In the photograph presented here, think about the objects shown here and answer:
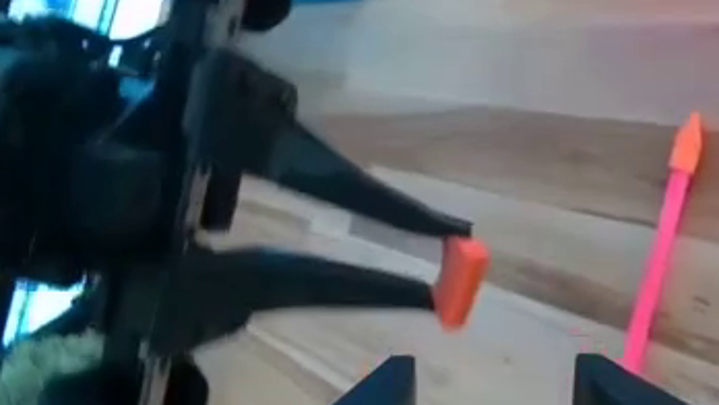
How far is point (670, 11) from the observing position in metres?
0.287

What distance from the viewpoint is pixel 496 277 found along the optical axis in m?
0.323

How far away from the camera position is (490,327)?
1.043ft

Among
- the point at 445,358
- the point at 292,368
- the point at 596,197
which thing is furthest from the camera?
the point at 292,368

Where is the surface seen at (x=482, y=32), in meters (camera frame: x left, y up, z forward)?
(-0.068, 0.093, 0.373)

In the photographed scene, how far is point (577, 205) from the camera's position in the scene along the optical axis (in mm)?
298

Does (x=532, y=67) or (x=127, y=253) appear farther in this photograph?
(x=532, y=67)

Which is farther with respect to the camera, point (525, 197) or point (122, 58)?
point (525, 197)

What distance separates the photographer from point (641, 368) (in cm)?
25.5

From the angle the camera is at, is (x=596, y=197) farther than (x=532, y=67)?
No

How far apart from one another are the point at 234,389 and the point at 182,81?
0.338m

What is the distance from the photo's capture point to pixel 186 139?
0.583 ft

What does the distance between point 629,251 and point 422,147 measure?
5.80 inches

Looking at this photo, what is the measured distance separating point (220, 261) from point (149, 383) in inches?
1.43

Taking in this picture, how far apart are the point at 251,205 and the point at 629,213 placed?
0.311 m

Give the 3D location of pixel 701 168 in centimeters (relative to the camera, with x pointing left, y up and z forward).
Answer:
(-13.7, 1.4, 25.7)

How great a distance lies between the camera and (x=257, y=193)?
519 mm

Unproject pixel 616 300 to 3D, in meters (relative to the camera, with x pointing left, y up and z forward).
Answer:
(-0.109, -0.041, 0.271)

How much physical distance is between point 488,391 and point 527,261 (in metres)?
0.065

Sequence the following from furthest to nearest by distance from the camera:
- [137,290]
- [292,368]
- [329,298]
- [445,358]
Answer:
[292,368] → [445,358] → [329,298] → [137,290]

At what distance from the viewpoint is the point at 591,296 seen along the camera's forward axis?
28.1cm

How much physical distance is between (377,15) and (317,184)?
28.4 centimetres

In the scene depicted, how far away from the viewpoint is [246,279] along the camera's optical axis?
0.192 meters
